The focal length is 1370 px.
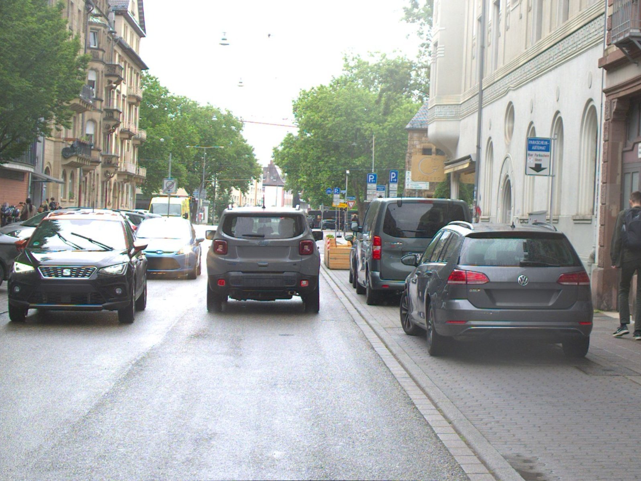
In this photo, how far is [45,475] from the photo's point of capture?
807 centimetres

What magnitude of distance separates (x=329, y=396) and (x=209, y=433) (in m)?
2.30

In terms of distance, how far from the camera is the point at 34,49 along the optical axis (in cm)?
3850

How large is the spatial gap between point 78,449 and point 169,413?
176cm

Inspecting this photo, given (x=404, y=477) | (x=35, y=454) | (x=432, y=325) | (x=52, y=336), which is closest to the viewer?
(x=404, y=477)

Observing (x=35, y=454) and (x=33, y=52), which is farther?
(x=33, y=52)

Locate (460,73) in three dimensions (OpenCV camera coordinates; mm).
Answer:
(4427, -5257, 43610)

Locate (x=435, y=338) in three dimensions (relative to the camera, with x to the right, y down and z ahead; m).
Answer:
(1.23, 1.04, 14.71)

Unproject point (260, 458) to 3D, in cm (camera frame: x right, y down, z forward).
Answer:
(-38, 136, 866)

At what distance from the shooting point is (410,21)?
6026 cm

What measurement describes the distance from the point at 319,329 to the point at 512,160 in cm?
1760

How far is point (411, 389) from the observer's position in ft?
40.9

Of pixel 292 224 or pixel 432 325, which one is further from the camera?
pixel 292 224

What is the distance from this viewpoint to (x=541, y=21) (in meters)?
32.0

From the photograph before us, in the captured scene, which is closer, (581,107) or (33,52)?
(581,107)

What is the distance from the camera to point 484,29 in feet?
136

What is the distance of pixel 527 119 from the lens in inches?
1299

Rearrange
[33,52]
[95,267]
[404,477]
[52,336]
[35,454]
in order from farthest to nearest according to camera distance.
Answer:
[33,52], [95,267], [52,336], [35,454], [404,477]

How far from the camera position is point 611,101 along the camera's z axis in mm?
24295

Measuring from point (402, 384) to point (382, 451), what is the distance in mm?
3780

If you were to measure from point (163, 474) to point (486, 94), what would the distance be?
109 ft

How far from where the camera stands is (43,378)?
12.6 m

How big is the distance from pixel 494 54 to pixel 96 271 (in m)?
22.2
